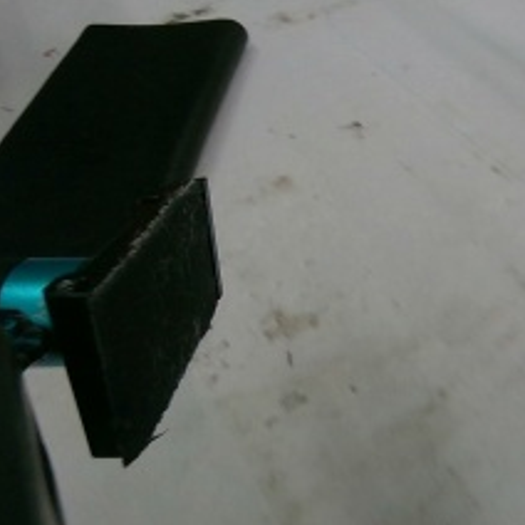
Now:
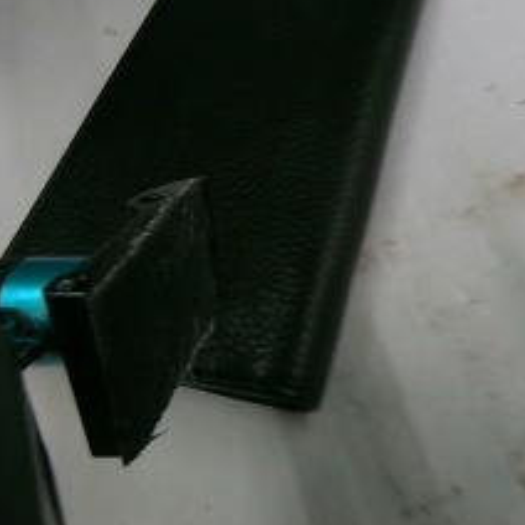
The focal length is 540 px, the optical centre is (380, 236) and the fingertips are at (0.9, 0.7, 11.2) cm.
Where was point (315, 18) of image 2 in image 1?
[153, 92]
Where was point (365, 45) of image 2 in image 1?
[184, 105]
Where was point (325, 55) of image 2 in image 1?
[158, 113]
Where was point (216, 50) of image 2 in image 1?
[83, 114]
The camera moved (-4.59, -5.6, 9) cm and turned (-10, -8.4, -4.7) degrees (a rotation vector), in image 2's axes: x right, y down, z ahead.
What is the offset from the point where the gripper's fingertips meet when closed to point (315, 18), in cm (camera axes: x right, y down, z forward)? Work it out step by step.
In image 1: (153, 92)
Lens distortion: small
With the camera's turn undone = (153, 92) rotated by (10, 8.4, 4.7) degrees = (246, -21)
Disparity in x = 246 − 315 = -69 px
Pixels from centre = 246 − 380 = -134 px
Depth = (focal length × move right − pixels from centre × move ahead) / disparity = (540 × (-4.59) − (-134) × 9) / (-69) = (-2478.6 − (-1206)) / (-69) = -1272.6 / (-69) = 18.4 cm
Right of the camera = (x − centre x) × depth / focal length = (315 − 380) × 18.4 / 540 = -2.2 cm
Down from the camera = (y − centre y) × depth / focal length = (18 − 236) × 18.4 / 540 = -7.4 cm
From the fingertips = (right, down, depth) − fingertips = (-2.2, -7.4, 18.4) − (0.9, 0.7, 11.2) = (-3.1, -8.1, 7.2) cm
Between the fingers? no
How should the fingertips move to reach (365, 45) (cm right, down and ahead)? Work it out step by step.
In image 1: (184, 105)
Lens distortion: small
With the camera's turn undone = (184, 105) rotated by (10, 8.4, 4.7) degrees = (276, -6)
Disparity in x = 276 − 365 = -89 px
Pixels from centre = 276 − 380 = -104 px
Depth = (focal length × move right − pixels from centre × move ahead) / disparity = (540 × (-4.59) − (-104) × 9) / (-89) = (-2478.6 − (-936)) / (-89) = -1542.6 / (-89) = 17.3 cm
Right of the camera = (x − centre x) × depth / focal length = (365 − 380) × 17.3 / 540 = -0.5 cm
Down from the camera = (y − centre y) × depth / focal length = (45 − 236) × 17.3 / 540 = -6.1 cm
From the fingertips = (right, down, depth) − fingertips = (-0.5, -6.1, 17.3) − (0.9, 0.7, 11.2) = (-1.4, -6.8, 6.1) cm
Between the fingers? no
